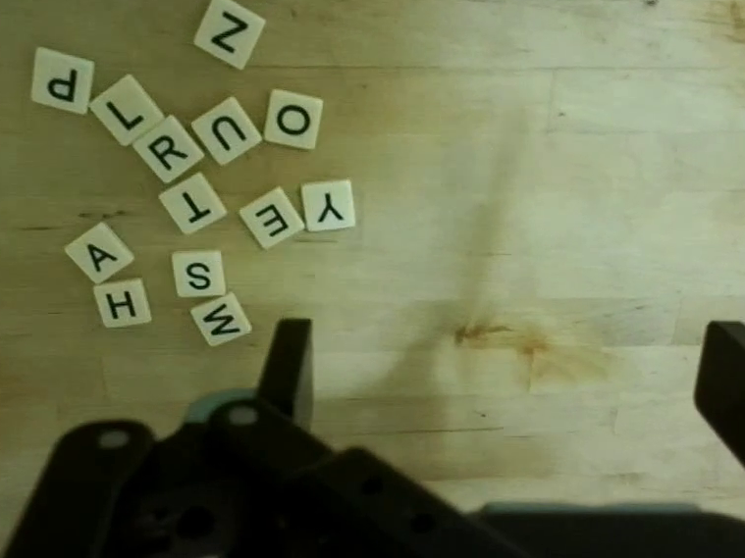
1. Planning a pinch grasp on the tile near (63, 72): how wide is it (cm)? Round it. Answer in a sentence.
My estimate is 2 centimetres.
